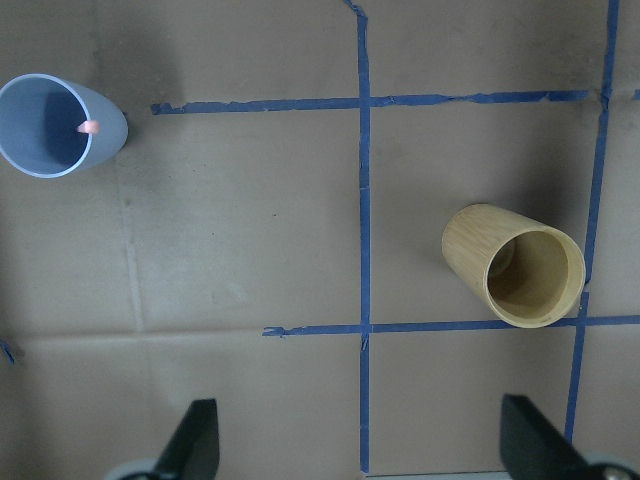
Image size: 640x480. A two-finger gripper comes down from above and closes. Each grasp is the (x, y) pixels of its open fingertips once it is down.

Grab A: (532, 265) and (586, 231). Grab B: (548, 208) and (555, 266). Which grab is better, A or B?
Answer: A

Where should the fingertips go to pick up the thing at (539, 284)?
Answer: [[471, 295], [551, 220]]

